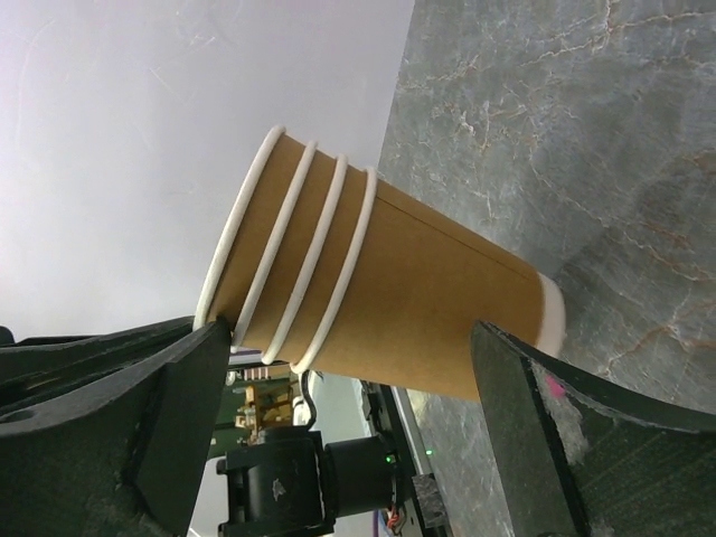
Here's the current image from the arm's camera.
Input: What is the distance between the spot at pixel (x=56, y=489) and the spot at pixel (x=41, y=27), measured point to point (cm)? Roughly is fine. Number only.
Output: 44
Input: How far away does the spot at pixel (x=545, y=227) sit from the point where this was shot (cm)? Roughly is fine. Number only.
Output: 21
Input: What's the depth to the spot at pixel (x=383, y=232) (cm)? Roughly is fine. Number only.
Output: 15
